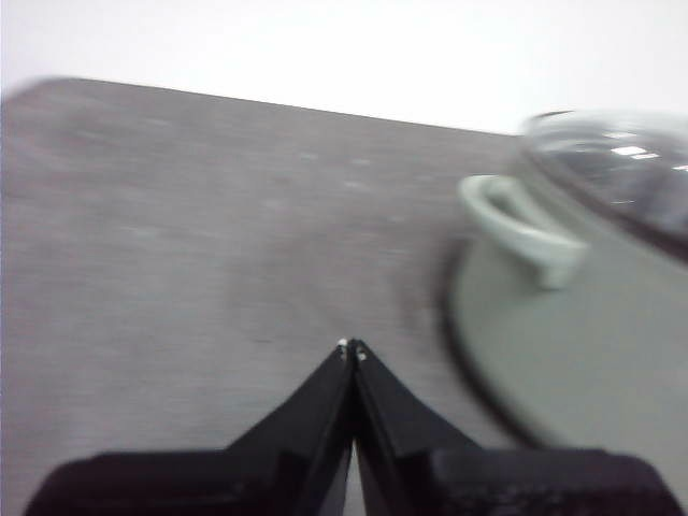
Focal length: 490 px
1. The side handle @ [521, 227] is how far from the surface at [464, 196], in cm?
Around 3.4 cm.
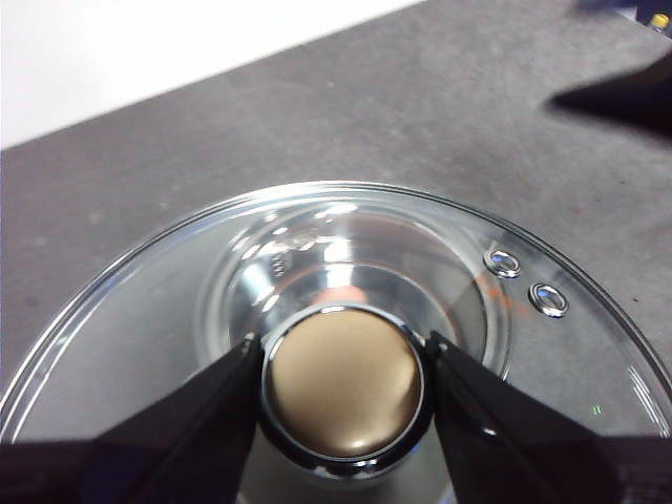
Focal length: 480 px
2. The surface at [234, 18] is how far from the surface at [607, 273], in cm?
Around 61.9 cm.
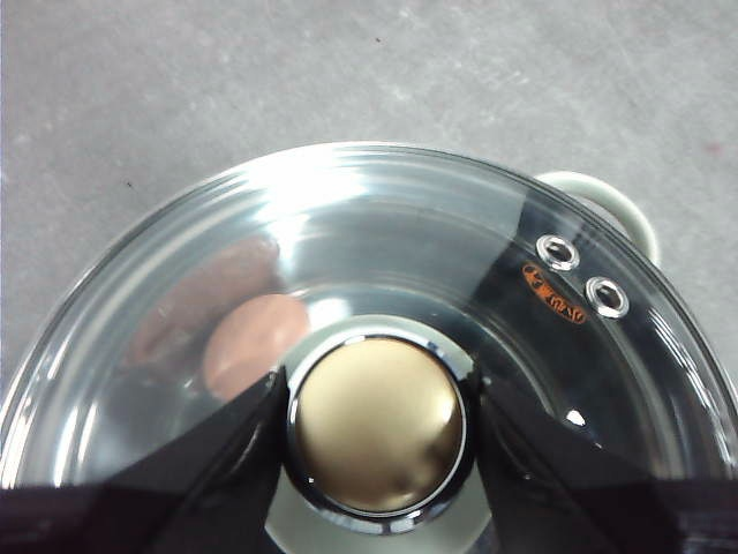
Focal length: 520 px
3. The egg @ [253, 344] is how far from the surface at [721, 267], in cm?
Around 32.3 cm.
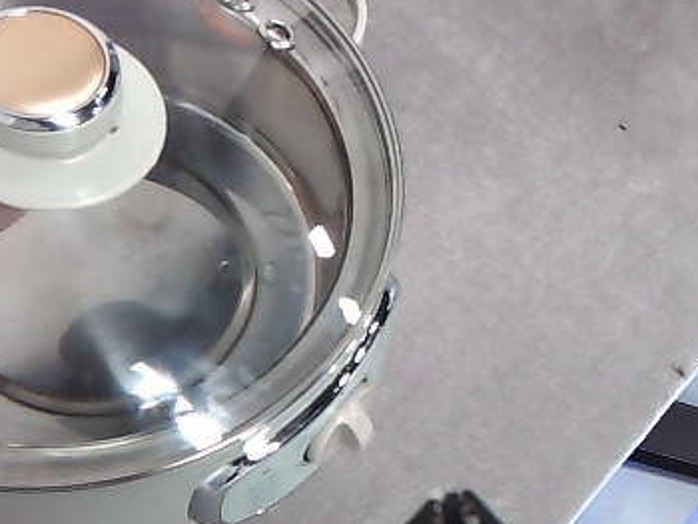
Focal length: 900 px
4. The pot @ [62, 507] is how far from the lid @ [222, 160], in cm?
Around 19.5 cm.
